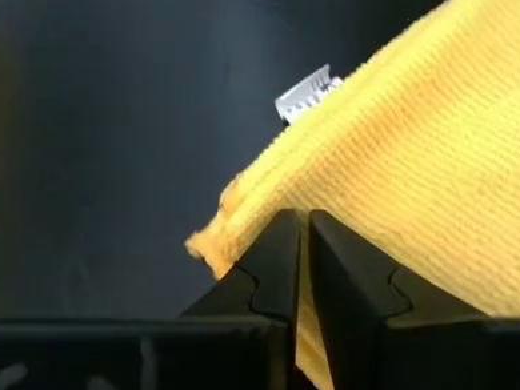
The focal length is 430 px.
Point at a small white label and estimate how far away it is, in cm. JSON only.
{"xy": [303, 97], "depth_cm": 14.1}
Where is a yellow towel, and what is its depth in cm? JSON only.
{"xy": [492, 148], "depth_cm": 11.5}
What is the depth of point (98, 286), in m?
0.126
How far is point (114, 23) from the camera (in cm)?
16.3
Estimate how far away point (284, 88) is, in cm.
14.3
